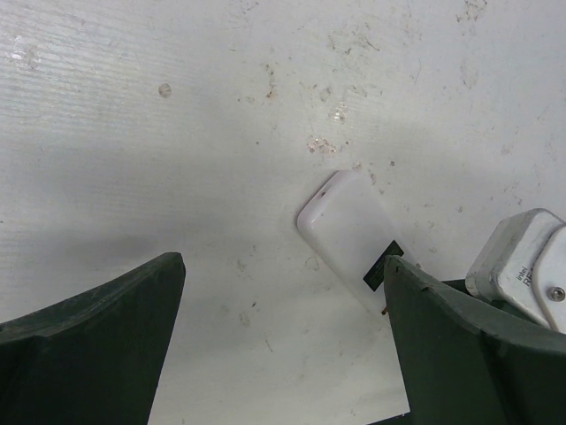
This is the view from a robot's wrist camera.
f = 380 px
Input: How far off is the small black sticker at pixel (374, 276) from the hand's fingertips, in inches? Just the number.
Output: 5.6
